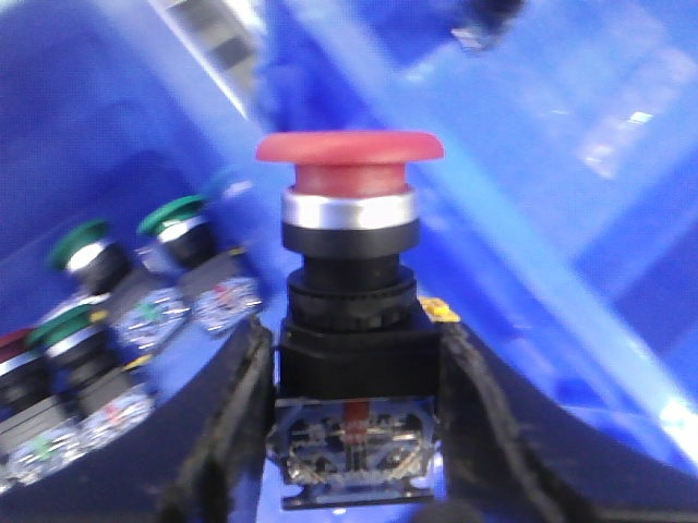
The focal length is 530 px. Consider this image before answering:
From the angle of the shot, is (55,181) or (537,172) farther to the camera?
(537,172)

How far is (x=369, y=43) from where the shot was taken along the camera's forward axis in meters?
0.19

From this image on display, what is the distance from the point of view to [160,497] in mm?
58

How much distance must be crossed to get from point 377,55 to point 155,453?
0.16 metres

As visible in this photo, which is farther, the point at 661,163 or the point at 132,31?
the point at 661,163

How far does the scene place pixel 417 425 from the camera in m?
0.11

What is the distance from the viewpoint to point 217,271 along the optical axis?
291 millimetres

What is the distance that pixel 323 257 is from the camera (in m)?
0.10

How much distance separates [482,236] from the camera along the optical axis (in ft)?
0.59

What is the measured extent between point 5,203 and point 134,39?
13.9 cm

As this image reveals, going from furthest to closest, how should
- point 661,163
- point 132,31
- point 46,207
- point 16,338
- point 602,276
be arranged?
point 661,163 → point 602,276 → point 46,207 → point 16,338 → point 132,31

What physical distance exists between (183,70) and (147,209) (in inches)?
6.22

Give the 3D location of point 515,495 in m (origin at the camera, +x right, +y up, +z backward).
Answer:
(0.023, -0.035, -0.074)

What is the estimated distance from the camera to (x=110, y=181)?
0.32 m

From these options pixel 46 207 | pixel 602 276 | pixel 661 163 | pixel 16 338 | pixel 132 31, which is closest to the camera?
pixel 132 31

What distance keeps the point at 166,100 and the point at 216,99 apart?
0.04 metres

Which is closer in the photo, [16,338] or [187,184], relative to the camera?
[16,338]

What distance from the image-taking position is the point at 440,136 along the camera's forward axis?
186 millimetres

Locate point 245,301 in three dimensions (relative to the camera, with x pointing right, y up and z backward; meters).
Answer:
(-0.057, -0.035, -0.291)

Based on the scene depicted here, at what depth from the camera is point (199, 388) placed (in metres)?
0.09

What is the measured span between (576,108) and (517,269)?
0.819 feet

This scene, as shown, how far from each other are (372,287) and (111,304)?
223mm

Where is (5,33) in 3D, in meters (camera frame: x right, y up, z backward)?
(-0.121, 0.072, -0.190)
